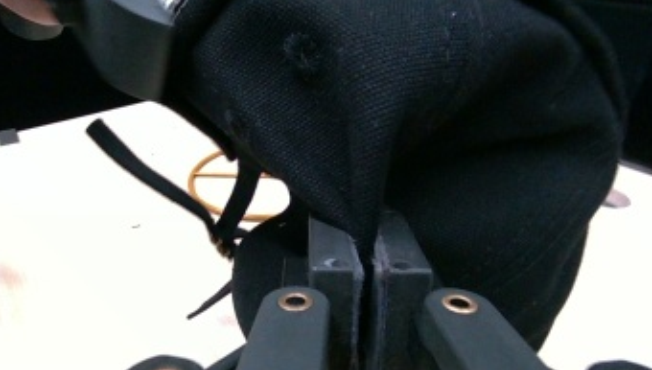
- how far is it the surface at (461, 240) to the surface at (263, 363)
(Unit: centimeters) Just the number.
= 6.2
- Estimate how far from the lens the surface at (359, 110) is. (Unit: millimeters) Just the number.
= 81
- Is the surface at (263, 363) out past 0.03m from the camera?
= Yes.
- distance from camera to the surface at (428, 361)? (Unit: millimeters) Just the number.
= 72
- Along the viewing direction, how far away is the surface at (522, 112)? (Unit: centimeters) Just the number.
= 9.9
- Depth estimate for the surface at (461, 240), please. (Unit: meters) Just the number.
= 0.101
